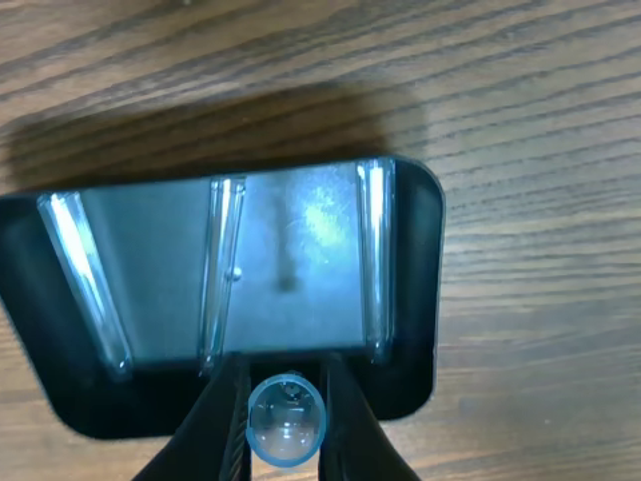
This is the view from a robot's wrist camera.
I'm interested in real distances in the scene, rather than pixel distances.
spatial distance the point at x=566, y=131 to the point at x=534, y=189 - 1.1 inches.
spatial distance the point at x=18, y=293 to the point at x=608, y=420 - 13.2 inches.
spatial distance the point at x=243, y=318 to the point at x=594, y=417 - 8.8 inches.
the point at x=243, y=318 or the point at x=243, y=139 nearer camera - The point at x=243, y=139.
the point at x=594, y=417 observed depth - 11.0 inches.
